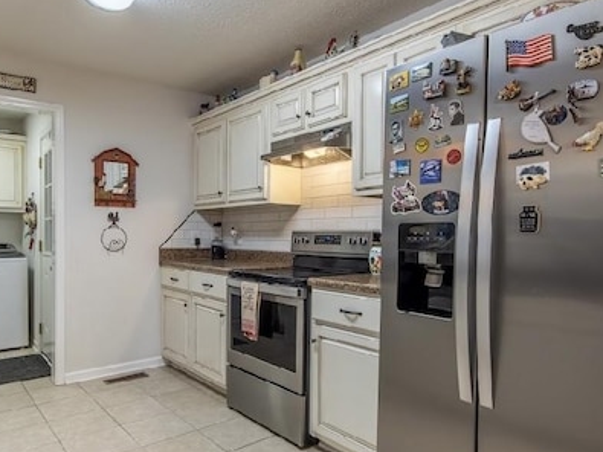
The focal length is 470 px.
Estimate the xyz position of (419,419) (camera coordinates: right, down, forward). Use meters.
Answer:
(0.42, 0.69, 1.69)

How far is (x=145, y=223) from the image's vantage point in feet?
12.5

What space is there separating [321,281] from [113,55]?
7.36 ft

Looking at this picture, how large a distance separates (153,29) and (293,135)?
1077 millimetres

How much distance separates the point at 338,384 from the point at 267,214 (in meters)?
1.76

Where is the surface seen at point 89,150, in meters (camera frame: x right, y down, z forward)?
(-1.66, -0.59, 3.54)

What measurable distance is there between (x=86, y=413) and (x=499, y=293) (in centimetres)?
263

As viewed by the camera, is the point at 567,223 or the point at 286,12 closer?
the point at 567,223

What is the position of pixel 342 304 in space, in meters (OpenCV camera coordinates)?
(0.19, 0.38, 2.25)

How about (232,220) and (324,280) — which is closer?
(324,280)

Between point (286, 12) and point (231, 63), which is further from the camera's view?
point (231, 63)

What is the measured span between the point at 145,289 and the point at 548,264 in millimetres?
3202

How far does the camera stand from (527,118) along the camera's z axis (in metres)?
1.43

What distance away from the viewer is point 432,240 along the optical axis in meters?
1.67

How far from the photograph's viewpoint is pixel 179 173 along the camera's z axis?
158 inches

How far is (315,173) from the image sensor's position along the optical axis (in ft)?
11.0

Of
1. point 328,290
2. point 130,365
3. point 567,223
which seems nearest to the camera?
point 567,223

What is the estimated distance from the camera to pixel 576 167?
1.33 m

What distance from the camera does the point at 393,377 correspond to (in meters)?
1.77

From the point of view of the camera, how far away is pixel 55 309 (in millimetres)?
3407

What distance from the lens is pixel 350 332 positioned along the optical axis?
2.23 m

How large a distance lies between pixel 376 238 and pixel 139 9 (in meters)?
1.89

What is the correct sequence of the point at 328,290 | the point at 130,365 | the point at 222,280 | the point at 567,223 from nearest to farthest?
the point at 567,223
the point at 328,290
the point at 222,280
the point at 130,365
